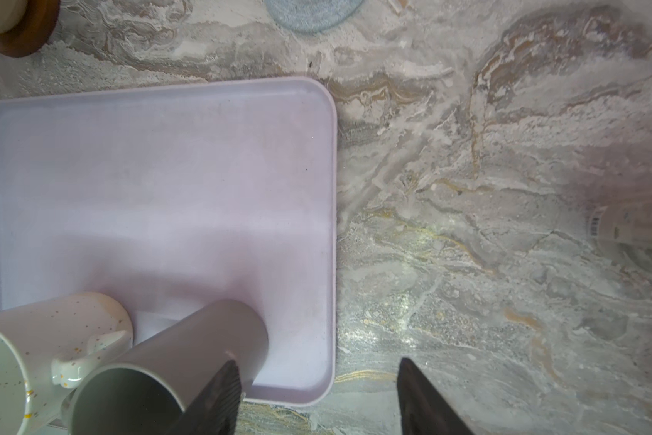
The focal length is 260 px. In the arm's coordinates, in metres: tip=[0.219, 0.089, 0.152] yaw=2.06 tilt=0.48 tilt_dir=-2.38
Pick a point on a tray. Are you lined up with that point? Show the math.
Tray: at (158, 197)
Where the gripper would land: (337, 289)
Error right in the image ≈ -0.178 m
Error up in the image ≈ 0.078 m
Image right, in the arm's axes = (cos(yaw), sin(yaw)) = (cos(2.06), sin(2.06)) = (-0.470, 0.883)
Image up, in the arm's axes = (-sin(yaw), cos(yaw)) = (-0.883, -0.470)
Move = error right × image right + error up × image up = -0.178 × (-0.470, 0.883) + 0.078 × (-0.883, -0.470) = (0.015, -0.194) m
Goal = tip + move = (0.219, 0.089) + (0.015, -0.194) = (0.234, -0.105) m
Distance to move = √(0.015² + (-0.194)²) = 0.195 m
Lined up (within 0.02 m)? 0.195 ≥ 0.02, so no
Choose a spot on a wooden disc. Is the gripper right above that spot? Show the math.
Wooden disc: at (25, 39)
Where the gripper would land: (337, 289)
Error right in the image ≈ -0.320 m
Error up in the image ≈ 0.227 m
Image right, in the arm's axes = (cos(yaw), sin(yaw)) = (cos(2.06), sin(2.06)) = (-0.470, 0.883)
Image up, in the arm's axes = (-sin(yaw), cos(yaw)) = (-0.883, -0.470)
Move = error right × image right + error up × image up = -0.320 × (-0.470, 0.883) + 0.227 × (-0.883, -0.470) = (-0.050, -0.389) m
Goal = tip + move = (0.219, 0.089) + (-0.050, -0.389) = (0.169, -0.300) m
Distance to move = √((-0.050)² + (-0.389)²) = 0.392 m
Lined up (within 0.02 m)? 0.392 ≥ 0.02, so no
